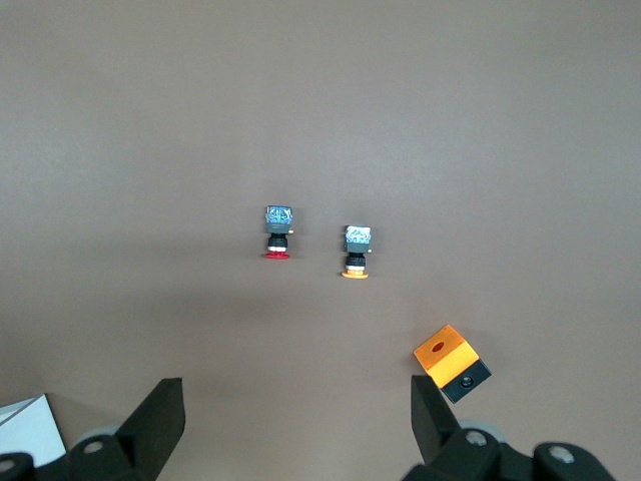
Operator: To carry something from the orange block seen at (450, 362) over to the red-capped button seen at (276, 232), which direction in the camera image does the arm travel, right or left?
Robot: left
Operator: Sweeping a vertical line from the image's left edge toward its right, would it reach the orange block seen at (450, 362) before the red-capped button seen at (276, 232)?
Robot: no
